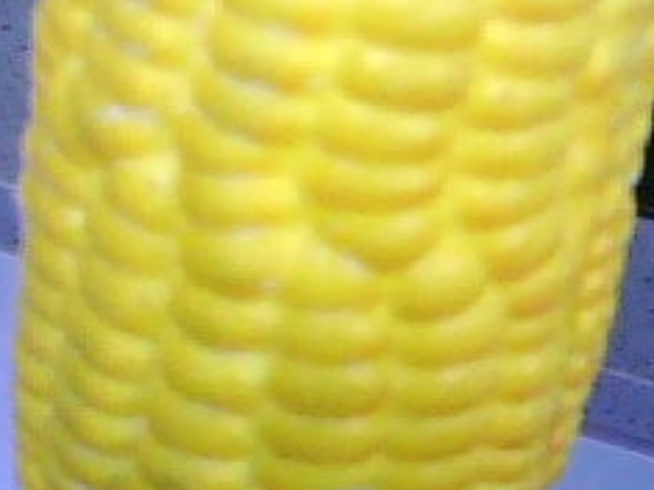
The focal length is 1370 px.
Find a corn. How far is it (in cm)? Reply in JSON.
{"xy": [352, 20], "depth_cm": 7.9}
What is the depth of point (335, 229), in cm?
8.5
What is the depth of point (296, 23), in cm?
8.0
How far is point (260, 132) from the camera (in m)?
0.083
